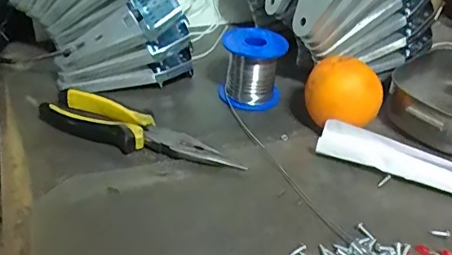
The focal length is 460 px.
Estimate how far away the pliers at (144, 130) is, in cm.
40.9
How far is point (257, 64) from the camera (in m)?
0.45
